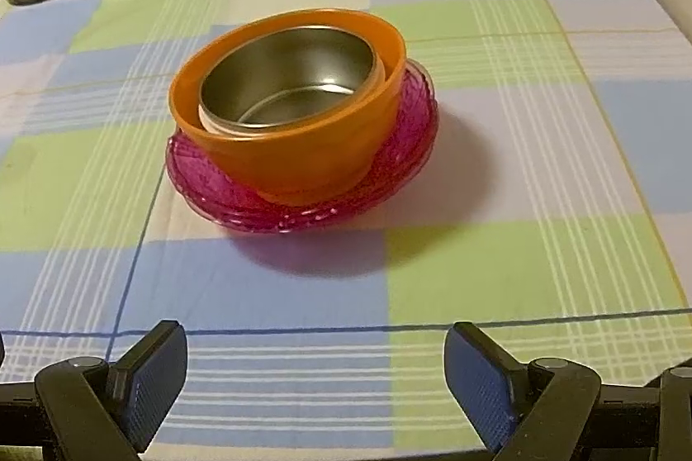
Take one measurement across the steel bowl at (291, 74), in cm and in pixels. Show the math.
True span ≈ 11.5 cm
Opposite edges: (200, 102), (375, 52)
Apparent span = √((375 - 200)² + (102 - 52)²) = 182 px
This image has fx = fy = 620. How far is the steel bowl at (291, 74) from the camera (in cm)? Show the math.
Distance from the camera = focal length × true span / apparent span = 620 × 11.5 / 182 = 39.2 cm
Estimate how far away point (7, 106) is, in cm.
59.8
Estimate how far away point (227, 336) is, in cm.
35.2
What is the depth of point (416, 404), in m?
0.30
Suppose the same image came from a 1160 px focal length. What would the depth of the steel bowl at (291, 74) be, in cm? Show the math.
Distance from the camera = focal length × true span / apparent span = 1160 × 11.5 / 182 = 73.3 cm
